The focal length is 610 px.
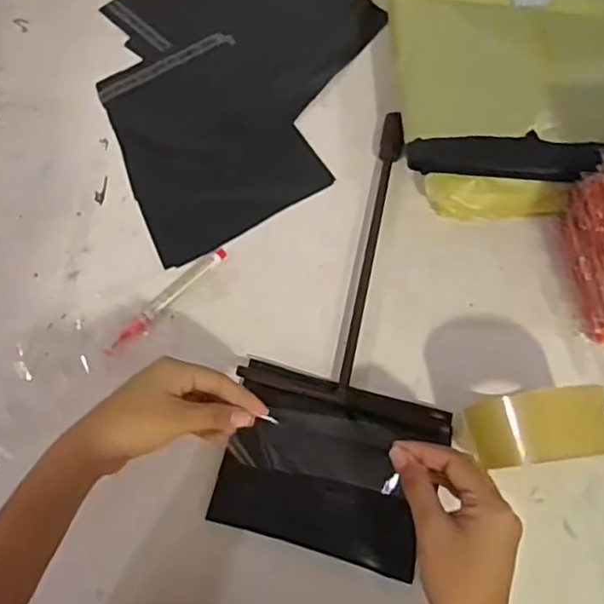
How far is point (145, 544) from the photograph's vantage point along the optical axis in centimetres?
50.1

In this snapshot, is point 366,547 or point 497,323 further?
point 497,323

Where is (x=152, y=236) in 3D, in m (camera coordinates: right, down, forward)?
(-0.145, -0.064, 0.576)

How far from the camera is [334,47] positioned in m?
0.66

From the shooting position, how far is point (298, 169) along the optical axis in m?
0.61

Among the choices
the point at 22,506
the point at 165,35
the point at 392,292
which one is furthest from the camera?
the point at 165,35

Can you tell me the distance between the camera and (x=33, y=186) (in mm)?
583

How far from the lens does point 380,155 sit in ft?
2.01

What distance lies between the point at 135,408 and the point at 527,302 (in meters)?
0.37

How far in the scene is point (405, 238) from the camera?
1.966 feet

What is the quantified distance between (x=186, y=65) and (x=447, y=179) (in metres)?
0.30

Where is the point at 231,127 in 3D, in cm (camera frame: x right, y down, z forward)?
(-7.4, -18.2, 61.1)

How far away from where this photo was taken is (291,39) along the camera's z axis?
0.66 metres

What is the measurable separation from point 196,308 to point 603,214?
363 millimetres

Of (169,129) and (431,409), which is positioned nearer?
(431,409)

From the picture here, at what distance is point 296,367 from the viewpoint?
1.812 feet

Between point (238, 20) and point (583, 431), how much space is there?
1.768ft

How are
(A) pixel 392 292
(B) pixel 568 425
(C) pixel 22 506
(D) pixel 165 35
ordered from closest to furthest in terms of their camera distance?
(C) pixel 22 506 → (B) pixel 568 425 → (A) pixel 392 292 → (D) pixel 165 35

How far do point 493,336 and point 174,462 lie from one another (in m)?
0.30

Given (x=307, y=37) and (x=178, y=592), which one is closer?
(x=178, y=592)

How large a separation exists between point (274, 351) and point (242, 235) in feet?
0.38

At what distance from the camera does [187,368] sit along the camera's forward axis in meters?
0.46

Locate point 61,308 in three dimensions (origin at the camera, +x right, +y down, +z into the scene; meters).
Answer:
(-0.223, 0.005, 0.551)
